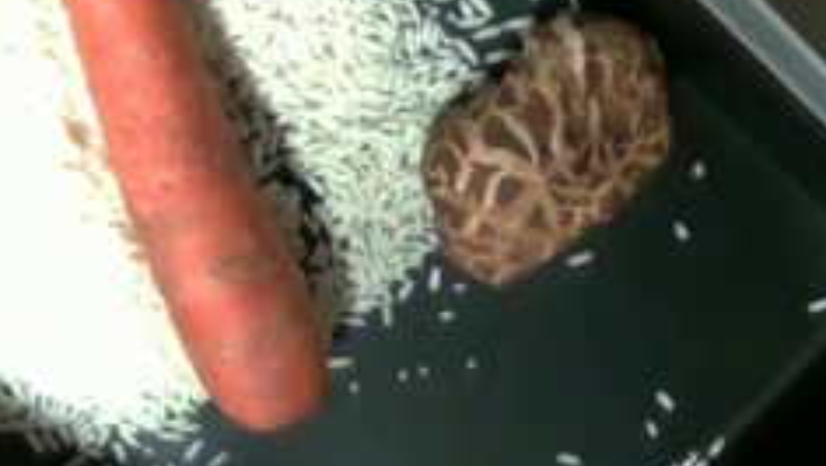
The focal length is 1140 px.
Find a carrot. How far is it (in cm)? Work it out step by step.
Position in the image: (225, 271)
Edge pixels: (104, 130), (213, 82)
Span in the image = √((213 − 104)² + (130 − 82)²) = 119 px
True span ≈ 2.3 cm
Distance = focal length × true span / span in the image = 1140 × 2.3 / 119 = 22.0 cm
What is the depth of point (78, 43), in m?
0.218
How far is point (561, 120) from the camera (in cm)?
23.8
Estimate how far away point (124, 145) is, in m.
0.222
